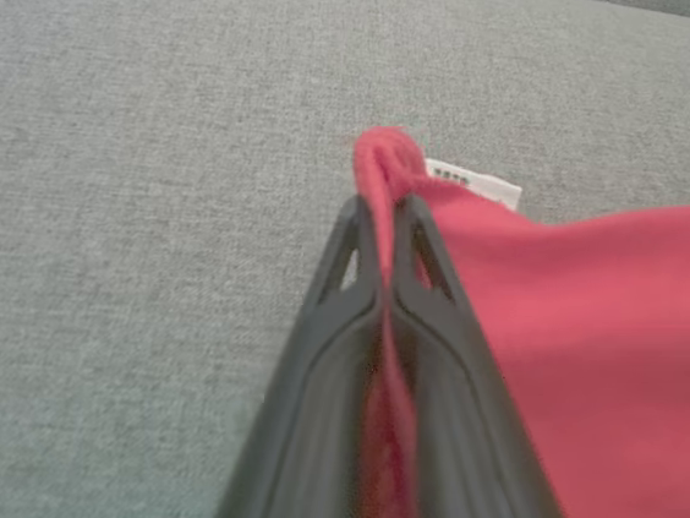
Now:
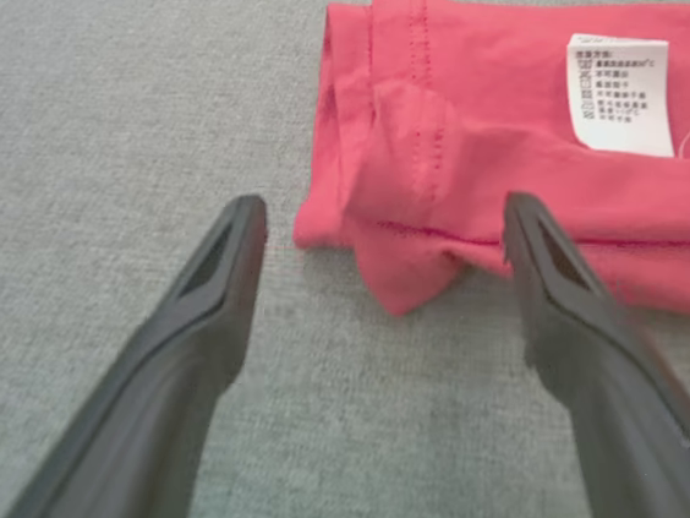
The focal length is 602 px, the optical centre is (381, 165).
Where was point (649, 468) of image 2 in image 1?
on the gripper
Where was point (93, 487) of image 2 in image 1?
on the gripper
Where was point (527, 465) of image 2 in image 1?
out of view
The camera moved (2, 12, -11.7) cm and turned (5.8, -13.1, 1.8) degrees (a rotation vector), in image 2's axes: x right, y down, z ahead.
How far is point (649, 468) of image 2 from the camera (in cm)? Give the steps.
Same point in image 1: it moves with the camera, so can't triangulate
Depth by eye ~ 6.1 cm
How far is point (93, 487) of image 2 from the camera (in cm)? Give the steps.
Same point in image 1: it moves with the camera, so can't triangulate
Depth by eye ~ 5.7 cm
